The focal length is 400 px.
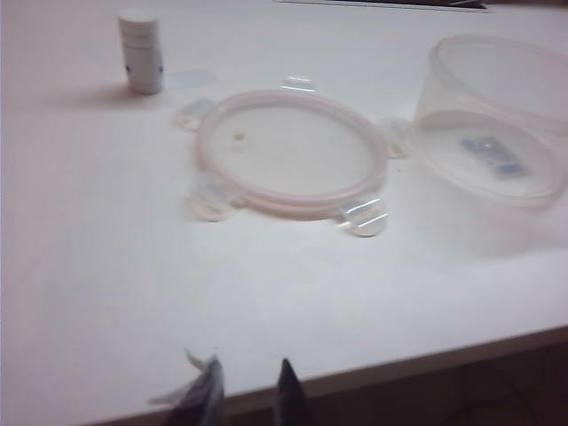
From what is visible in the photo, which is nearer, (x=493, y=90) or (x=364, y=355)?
(x=364, y=355)

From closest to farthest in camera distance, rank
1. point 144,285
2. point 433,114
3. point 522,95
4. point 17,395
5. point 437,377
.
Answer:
point 17,395
point 144,285
point 437,377
point 433,114
point 522,95

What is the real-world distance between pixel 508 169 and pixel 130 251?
0.312 metres

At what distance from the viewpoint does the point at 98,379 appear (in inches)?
7.51

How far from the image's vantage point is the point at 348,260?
0.259m

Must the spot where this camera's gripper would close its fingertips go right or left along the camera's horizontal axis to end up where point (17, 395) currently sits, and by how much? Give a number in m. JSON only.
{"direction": "left", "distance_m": 0.115}

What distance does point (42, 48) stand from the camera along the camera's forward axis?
41.2 cm

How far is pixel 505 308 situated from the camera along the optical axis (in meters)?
0.246

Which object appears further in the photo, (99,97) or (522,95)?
(522,95)

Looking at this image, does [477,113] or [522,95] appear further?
[522,95]

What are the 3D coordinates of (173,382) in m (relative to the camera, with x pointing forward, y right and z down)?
(0.193, -0.056, 0.081)

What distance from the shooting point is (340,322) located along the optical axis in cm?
22.6

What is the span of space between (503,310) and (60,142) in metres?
0.331

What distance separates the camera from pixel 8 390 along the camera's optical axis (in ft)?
0.598

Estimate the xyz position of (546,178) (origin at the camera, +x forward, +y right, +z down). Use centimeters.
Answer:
(35.0, 22.0, -3.0)

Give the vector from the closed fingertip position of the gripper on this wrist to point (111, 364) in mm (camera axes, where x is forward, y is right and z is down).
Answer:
(101, -78, 35)

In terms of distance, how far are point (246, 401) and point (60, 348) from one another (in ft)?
0.311

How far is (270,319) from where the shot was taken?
222 mm

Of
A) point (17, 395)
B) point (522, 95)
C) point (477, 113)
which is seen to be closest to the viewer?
point (17, 395)

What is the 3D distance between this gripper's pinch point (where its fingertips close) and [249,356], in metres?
0.117

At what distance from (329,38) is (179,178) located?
331 mm

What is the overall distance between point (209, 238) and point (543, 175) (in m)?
0.293

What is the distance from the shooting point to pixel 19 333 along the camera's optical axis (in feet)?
0.662

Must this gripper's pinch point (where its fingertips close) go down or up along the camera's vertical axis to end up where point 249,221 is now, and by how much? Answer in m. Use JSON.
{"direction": "up", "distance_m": 0.033}

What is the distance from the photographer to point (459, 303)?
0.801 ft

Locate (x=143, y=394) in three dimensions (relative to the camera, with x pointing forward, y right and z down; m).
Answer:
(0.188, -0.069, 0.084)

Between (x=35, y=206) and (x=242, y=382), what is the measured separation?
178 mm
